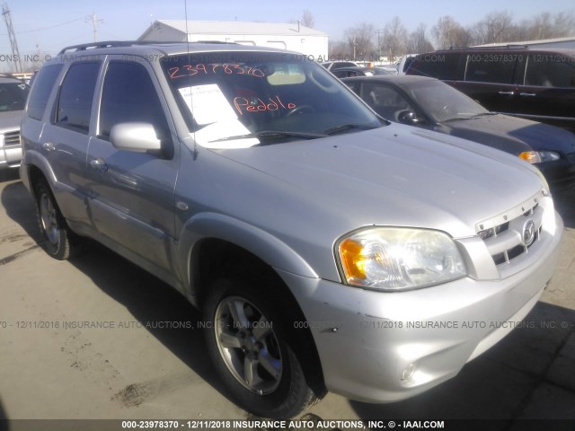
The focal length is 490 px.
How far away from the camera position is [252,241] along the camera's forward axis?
219 centimetres

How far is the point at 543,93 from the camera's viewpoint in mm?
7500

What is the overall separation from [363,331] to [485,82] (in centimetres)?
729

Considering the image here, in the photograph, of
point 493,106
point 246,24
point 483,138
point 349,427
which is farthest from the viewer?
point 246,24

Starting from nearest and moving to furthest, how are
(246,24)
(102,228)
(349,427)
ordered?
(349,427), (102,228), (246,24)

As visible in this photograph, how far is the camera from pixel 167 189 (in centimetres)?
270

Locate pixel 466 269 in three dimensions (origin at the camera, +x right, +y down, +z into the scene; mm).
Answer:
(748, 227, 2047)

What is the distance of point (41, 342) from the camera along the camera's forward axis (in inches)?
135

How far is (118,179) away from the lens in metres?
3.13

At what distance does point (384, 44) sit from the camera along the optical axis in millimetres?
60656

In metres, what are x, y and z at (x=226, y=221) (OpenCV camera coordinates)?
(-0.29, 0.03, 2.31)

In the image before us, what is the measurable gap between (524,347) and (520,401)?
21.3 inches

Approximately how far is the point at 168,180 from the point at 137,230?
1.77 ft

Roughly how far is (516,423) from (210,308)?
5.43 feet

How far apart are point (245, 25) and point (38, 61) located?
31356 millimetres

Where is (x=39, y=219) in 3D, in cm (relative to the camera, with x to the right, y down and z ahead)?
(-252, 4, 498)

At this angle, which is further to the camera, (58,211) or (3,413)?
(58,211)

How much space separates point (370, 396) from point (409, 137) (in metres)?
1.74

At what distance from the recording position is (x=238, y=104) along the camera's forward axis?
2.95m

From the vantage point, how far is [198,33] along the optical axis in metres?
29.8

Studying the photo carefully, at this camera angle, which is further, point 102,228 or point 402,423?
point 102,228

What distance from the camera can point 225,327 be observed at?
267cm

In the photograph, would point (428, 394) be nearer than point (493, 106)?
Yes
